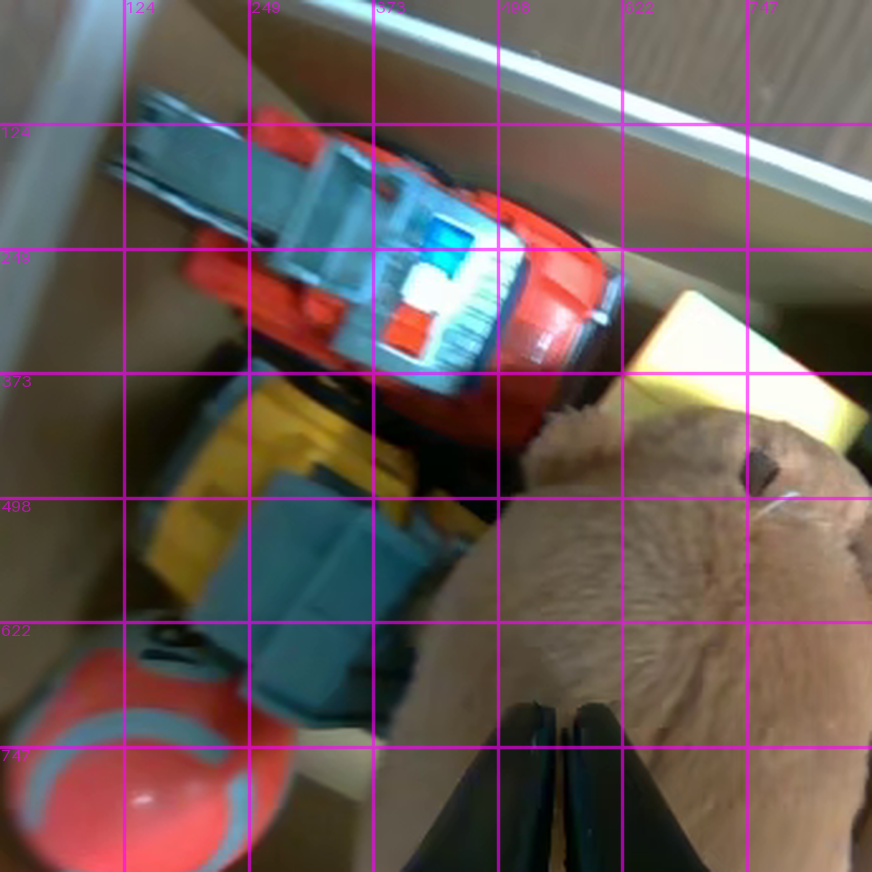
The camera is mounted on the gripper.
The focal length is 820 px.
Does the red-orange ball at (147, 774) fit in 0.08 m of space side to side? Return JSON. {"answer": true}
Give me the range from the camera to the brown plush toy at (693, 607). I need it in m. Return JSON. {"answer_m": 0.109}
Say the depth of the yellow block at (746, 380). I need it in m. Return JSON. {"answer_m": 0.181}
